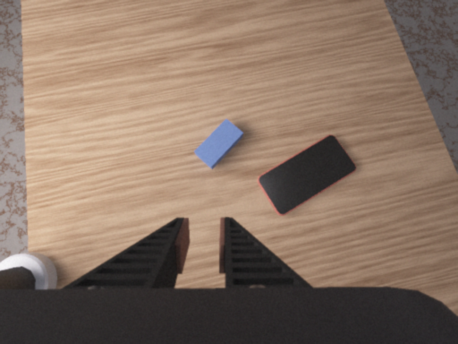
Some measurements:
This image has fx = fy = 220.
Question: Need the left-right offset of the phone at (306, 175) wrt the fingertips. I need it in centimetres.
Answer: Something like 14.4 cm to the right.

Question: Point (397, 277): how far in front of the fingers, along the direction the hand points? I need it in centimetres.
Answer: 17.9 cm forward.

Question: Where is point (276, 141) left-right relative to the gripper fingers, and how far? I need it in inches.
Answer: Something like 3.9 in to the right.

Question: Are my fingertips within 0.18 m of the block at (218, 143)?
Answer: No.

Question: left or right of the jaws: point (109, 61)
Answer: Confirmed: left.

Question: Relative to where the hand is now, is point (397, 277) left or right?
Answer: Right, I think.

